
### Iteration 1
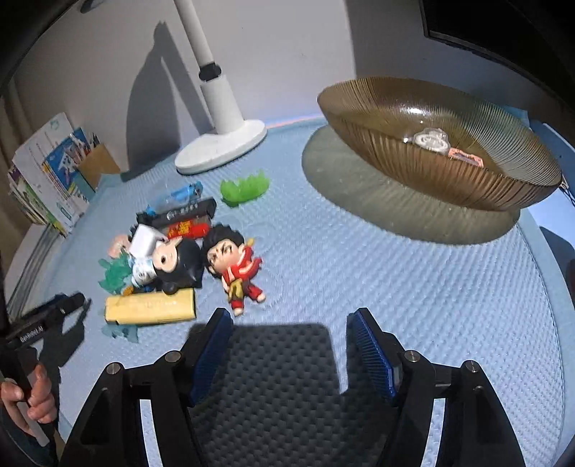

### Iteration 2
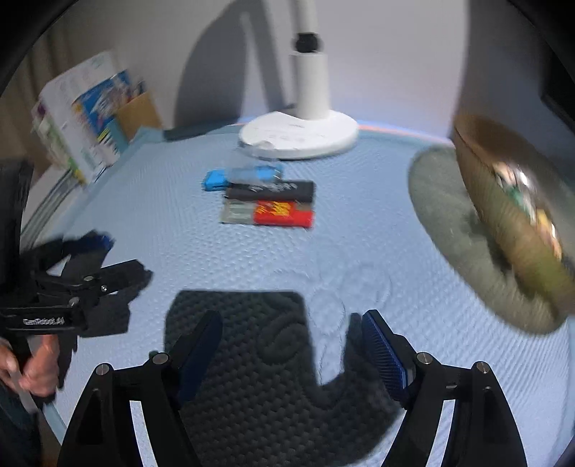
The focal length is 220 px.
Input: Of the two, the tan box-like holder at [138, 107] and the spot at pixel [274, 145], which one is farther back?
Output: the tan box-like holder at [138, 107]
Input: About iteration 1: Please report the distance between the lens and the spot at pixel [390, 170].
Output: about 0.133 m
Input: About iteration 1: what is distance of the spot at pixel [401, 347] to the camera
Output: about 0.078 m
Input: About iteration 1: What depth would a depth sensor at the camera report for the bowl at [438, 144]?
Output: about 0.192 m
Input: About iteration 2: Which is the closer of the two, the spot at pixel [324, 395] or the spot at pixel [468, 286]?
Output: the spot at pixel [324, 395]
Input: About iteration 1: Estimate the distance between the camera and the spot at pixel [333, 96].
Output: about 0.202 m
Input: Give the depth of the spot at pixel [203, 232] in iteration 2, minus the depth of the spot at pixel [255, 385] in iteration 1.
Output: 0.076 m
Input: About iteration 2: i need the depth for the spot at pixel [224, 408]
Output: about 0.104 m
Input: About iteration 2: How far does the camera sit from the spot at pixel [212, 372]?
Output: about 0.118 m
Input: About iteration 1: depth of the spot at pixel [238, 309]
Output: about 0.138 m
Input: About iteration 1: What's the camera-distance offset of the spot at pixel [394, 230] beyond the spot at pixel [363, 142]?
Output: about 0.026 m
